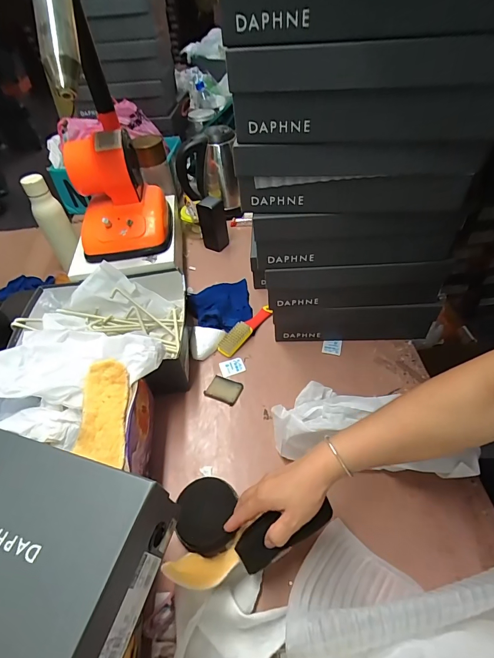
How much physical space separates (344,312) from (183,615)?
50.3 cm

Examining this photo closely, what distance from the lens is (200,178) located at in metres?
0.98

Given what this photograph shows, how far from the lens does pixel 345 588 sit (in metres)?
0.44

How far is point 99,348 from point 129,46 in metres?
0.87

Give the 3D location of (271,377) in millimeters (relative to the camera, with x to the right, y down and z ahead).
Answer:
(46, 92, 673)

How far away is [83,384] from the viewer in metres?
0.49

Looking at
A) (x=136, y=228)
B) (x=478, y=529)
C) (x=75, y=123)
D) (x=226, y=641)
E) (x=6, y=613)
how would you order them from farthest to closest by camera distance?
(x=75, y=123) → (x=136, y=228) → (x=478, y=529) → (x=226, y=641) → (x=6, y=613)

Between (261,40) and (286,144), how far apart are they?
0.11 meters

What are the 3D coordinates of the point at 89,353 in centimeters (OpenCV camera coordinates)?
(-22.9, 3.5, 51.7)

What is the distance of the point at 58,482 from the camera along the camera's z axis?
12.55 inches

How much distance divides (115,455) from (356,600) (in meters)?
0.34

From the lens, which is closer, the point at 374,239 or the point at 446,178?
the point at 446,178

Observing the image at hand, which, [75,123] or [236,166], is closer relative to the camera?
[236,166]

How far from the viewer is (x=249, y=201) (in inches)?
19.62

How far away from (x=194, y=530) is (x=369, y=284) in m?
0.46

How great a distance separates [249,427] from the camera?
1.986 ft

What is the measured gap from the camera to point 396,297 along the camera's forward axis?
2.038 feet

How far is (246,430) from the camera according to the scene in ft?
1.97

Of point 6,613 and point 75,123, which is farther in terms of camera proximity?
point 75,123

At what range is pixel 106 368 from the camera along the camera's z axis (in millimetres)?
507

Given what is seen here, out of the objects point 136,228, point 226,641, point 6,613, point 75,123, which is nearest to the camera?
point 6,613

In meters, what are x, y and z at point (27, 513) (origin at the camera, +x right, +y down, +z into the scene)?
(-0.188, 0.158, 0.305)

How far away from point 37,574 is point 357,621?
30.1cm
